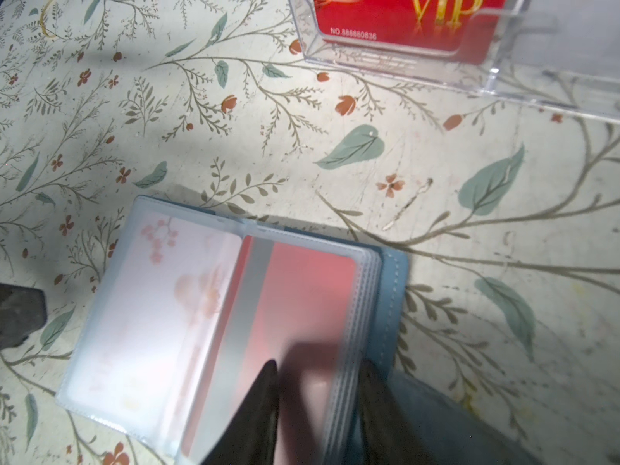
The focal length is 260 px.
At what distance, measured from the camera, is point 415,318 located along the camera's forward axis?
99 mm

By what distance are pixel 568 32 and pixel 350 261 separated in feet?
0.36

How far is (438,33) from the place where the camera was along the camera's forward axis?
0.11 metres

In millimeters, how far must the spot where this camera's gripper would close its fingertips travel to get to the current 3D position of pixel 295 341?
14

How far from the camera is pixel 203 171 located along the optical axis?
0.521 ft

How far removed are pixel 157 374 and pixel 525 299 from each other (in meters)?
0.15

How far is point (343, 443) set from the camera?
0.09m

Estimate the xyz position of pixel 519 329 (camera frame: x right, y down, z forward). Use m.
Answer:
(0.073, 0.031, 0.087)

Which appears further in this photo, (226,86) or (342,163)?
(226,86)

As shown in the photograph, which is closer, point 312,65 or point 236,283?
point 236,283

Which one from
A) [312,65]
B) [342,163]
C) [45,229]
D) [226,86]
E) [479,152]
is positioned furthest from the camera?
[45,229]

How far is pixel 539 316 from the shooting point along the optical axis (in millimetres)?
86

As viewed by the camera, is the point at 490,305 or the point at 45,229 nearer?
the point at 490,305

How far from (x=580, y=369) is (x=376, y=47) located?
0.493 ft

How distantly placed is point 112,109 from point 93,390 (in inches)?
7.39

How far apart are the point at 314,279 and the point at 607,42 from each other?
131mm

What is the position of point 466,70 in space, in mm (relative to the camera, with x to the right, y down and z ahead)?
(72, -69, 114)

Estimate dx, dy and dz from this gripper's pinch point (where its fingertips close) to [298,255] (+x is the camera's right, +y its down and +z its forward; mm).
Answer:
(-8, -40, 13)

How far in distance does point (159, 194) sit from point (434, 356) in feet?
0.56

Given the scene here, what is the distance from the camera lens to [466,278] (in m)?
0.10

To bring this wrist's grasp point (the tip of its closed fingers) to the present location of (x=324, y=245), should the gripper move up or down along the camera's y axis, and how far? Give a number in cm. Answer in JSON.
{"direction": "up", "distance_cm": 4.3}

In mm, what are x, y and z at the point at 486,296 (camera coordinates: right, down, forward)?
(65, 22, 93)

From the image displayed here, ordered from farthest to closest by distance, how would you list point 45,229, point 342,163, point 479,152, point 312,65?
point 45,229, point 312,65, point 342,163, point 479,152

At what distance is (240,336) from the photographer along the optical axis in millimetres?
109

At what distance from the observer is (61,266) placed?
18.3 centimetres

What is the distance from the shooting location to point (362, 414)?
0.284ft

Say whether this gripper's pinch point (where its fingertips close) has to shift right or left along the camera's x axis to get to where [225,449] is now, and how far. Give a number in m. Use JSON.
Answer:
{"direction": "left", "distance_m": 0.022}
